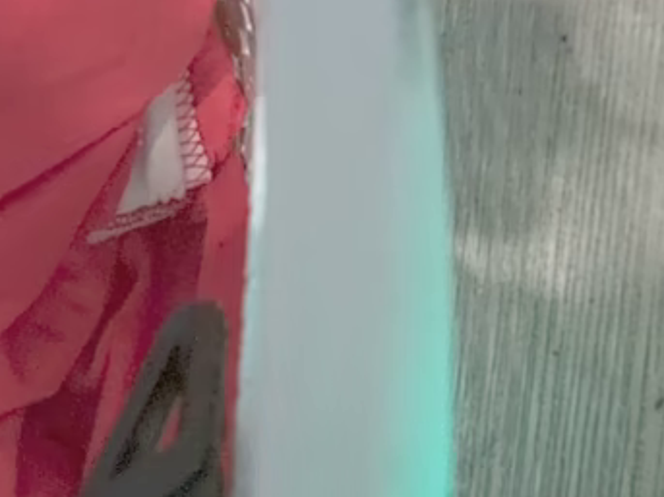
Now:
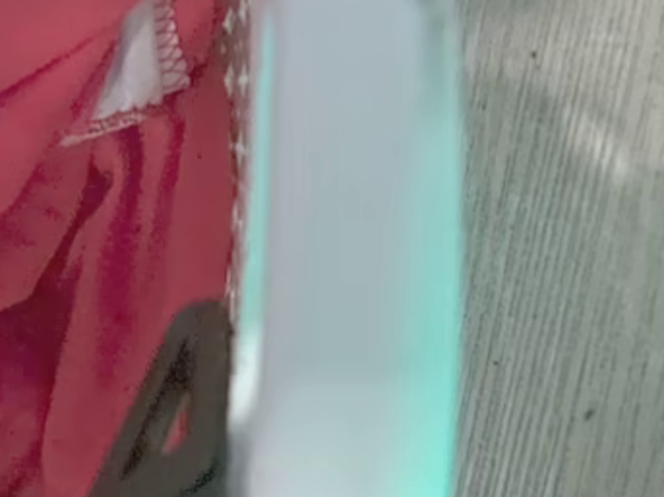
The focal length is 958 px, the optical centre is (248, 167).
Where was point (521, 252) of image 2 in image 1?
[573, 234]
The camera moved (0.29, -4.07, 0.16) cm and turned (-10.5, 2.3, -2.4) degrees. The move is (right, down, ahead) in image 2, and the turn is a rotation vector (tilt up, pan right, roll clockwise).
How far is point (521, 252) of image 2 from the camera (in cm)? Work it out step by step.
Same point in image 1: (573, 234)
Lens distortion: small
Without the rotation = (573, 234) rotated by (10.5, -2.3, 2.4) degrees = (532, 71)
Parallax in y = 71 − 252 = -181 px
Pixels from centre = 71 − 167 = -96 px
Depth = (focal length × move down − pixels from centre × move ahead) ÷ parallax = (958 × (-4.07) − (-96) × 0.16) ÷ (-181) = (-3899.06 − (-15.36)) ÷ (-181) = -3883.7 ÷ (-181) = 21.5 cm
